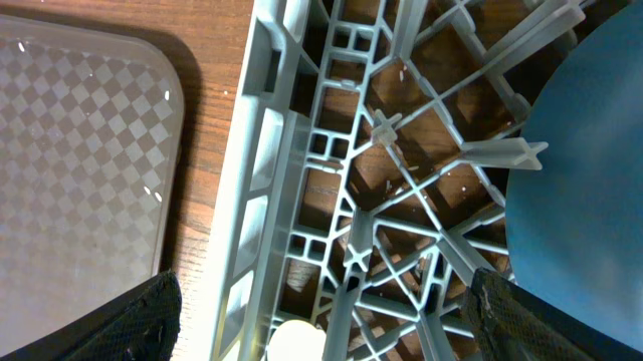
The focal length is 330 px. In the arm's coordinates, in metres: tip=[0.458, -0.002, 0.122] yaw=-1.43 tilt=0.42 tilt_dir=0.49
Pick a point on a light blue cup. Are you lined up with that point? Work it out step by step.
Light blue cup: at (575, 202)
Spot straight below the gripper: (346, 228)
Error right in the image ≈ 0.090 m
Error up in the image ≈ 0.026 m
Image right, in the arm's axes = (cos(yaw), sin(yaw)) = (cos(-1.43), sin(-1.43)) = (0.140, -0.990)
Image up, in the arm's axes = (-sin(yaw), cos(yaw)) = (0.990, 0.140)
Move = error right × image right + error up × image up = 0.090 × (0.140, -0.990) + 0.026 × (0.990, 0.140) = (0.038, -0.085) m
Goal = tip + move = (0.458, -0.002) + (0.038, -0.085) = (0.496, -0.087) m
Length of the move = √(0.038² + (-0.085)²) = 0.093 m
Lined up (within 0.02 m)? 0.093 ≥ 0.02, so no
